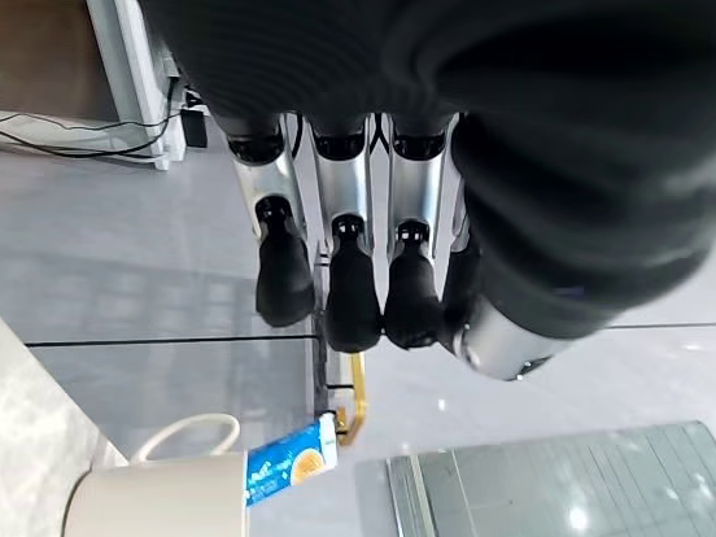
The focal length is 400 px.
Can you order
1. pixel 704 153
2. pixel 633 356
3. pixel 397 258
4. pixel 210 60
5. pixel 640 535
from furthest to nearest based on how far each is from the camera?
1. pixel 633 356
2. pixel 640 535
3. pixel 397 258
4. pixel 210 60
5. pixel 704 153

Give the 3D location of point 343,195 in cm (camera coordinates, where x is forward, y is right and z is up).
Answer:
(13.7, -0.5, 2.5)

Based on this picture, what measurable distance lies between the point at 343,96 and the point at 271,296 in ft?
0.20

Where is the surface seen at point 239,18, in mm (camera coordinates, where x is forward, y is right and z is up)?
(64, -18, 38)

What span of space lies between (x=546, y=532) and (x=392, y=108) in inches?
24.23

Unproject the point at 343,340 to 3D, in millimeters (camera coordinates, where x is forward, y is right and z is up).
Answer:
(115, -4, -21)

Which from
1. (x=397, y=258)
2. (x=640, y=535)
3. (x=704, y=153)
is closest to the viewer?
(x=704, y=153)

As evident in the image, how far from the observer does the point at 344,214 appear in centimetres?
13.9

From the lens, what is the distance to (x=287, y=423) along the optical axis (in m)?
0.54

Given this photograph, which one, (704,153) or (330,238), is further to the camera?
(330,238)

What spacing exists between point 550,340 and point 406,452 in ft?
1.73

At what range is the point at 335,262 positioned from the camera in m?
0.13

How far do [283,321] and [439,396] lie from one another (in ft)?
1.80

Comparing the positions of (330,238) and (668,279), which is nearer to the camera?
(668,279)

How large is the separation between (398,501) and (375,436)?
0.281 feet

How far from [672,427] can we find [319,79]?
81.7 cm

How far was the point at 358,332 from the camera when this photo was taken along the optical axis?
0.11 metres

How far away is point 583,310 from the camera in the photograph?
68 millimetres

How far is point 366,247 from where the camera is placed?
13.8 centimetres

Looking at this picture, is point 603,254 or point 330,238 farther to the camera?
point 330,238

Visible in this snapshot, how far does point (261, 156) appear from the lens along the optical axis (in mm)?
123

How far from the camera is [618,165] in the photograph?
5.3 cm

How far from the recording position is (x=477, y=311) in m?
0.09
